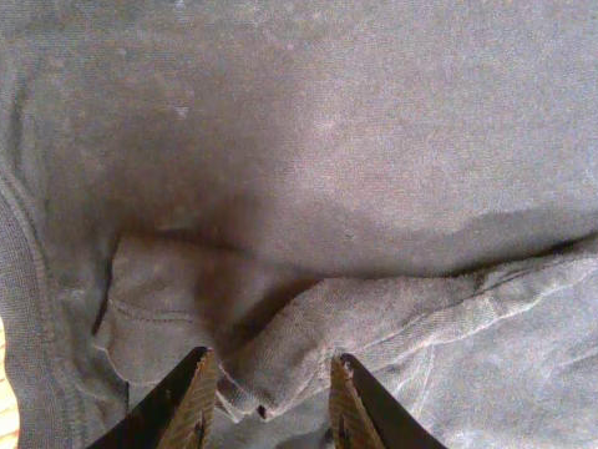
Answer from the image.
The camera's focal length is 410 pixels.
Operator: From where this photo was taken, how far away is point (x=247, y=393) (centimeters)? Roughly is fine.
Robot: approx. 14 cm
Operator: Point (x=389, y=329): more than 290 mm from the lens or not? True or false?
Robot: false
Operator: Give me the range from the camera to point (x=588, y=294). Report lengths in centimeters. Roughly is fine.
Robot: approx. 16 cm
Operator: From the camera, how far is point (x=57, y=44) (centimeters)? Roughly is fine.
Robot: approx. 12 cm
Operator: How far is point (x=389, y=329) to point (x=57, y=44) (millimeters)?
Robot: approx. 147 mm
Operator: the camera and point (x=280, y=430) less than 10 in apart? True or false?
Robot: true
